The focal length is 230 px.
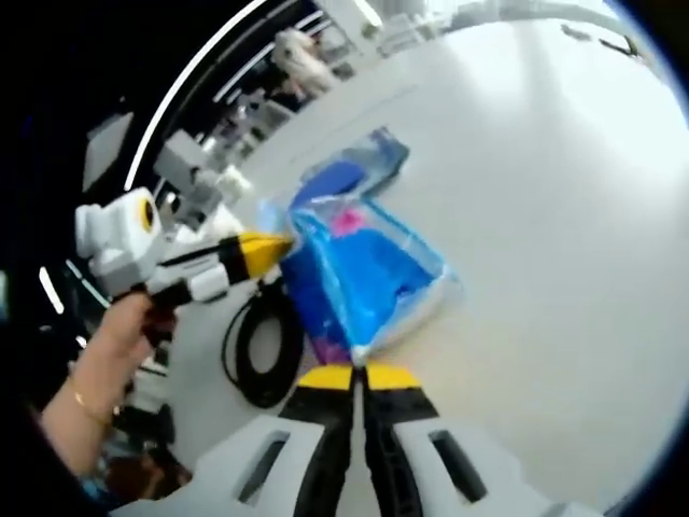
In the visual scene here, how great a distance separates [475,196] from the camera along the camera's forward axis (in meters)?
0.149

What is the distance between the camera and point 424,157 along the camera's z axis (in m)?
0.203

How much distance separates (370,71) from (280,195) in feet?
2.046

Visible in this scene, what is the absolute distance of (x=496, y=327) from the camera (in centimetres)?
10.3

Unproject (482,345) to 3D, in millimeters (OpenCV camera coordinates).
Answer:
(69, 44, 104)

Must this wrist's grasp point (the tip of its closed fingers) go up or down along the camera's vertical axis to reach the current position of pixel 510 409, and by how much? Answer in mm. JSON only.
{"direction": "down", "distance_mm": 18}

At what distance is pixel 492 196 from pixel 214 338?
37.0 centimetres

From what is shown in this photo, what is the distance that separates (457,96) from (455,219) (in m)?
0.225

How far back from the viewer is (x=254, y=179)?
22.43 inches

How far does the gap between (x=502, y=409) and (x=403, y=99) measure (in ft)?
1.371

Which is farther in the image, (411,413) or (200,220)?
(200,220)

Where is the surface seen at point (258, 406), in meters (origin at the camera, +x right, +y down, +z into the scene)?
(-0.085, 0.128, 0.163)

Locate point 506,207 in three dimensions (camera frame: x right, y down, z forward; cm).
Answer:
(10.5, -3.9, 13.0)

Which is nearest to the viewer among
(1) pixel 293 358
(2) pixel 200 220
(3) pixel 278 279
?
(1) pixel 293 358

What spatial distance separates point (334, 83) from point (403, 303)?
2.765m

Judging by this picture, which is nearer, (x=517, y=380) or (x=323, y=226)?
(x=517, y=380)

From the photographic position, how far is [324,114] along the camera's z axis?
1.705 feet

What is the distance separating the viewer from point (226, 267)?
15.8 cm

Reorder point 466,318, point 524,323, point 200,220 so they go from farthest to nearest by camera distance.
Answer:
point 200,220, point 466,318, point 524,323

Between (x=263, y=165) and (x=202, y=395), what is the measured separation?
611 millimetres

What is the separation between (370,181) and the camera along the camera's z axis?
0.708ft

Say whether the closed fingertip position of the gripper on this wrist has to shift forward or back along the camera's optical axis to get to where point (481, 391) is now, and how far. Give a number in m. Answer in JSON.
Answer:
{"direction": "back", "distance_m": 0.036}

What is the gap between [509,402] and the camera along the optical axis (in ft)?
0.260

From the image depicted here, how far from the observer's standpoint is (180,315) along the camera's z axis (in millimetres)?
460

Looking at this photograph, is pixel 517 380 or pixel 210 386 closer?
pixel 517 380

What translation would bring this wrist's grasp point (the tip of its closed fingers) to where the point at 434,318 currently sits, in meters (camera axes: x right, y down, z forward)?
(0.036, -0.023, 0.000)

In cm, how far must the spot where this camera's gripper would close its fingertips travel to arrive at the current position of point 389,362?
1.2
